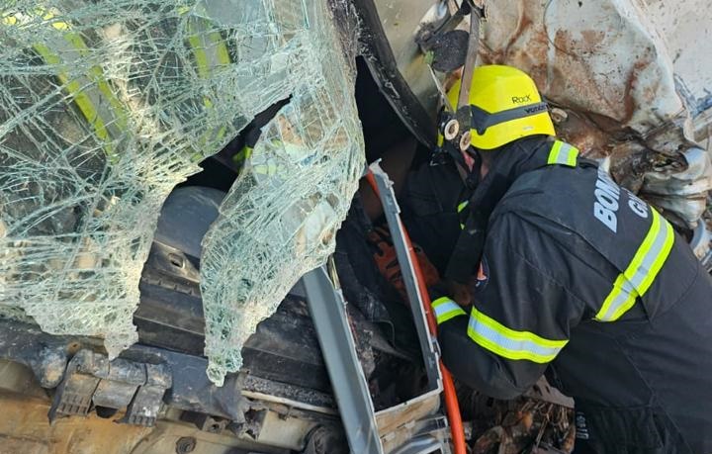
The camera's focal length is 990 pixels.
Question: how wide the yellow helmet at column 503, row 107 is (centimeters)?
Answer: About 21.1 cm

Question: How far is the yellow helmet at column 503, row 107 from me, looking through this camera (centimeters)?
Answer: About 240.4 cm

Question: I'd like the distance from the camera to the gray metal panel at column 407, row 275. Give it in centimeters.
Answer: About 220.5 cm

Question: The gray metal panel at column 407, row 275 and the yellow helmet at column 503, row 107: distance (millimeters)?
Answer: About 508 mm

